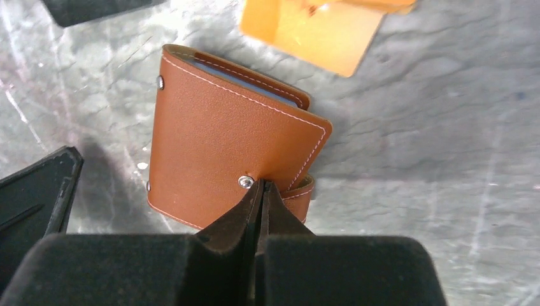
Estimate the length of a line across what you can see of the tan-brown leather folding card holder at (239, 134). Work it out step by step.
Real size ≈ 7.9 cm
Edge pixels: (154, 126), (306, 172)
Size in the image = √((306 - 154)² + (172 - 126)²) = 159 px
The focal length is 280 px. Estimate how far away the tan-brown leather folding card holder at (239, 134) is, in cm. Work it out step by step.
Depth = focal length × real size / size in the image = 280 × 7.9 / 159 = 13.9 cm
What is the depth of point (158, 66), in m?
0.144
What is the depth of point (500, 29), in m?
0.100
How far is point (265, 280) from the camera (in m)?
0.030
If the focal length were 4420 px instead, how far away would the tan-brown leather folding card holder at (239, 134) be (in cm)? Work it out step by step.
Depth = focal length × real size / size in the image = 4420 × 7.9 / 159 = 219.6 cm
